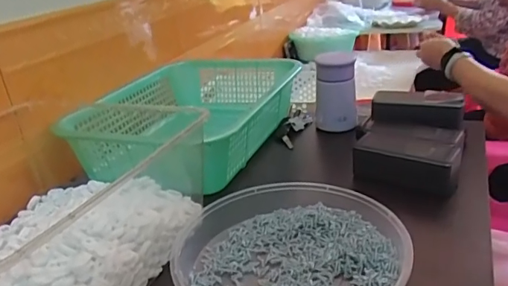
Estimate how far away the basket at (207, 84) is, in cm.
76.1
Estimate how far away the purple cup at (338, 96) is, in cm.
78.8
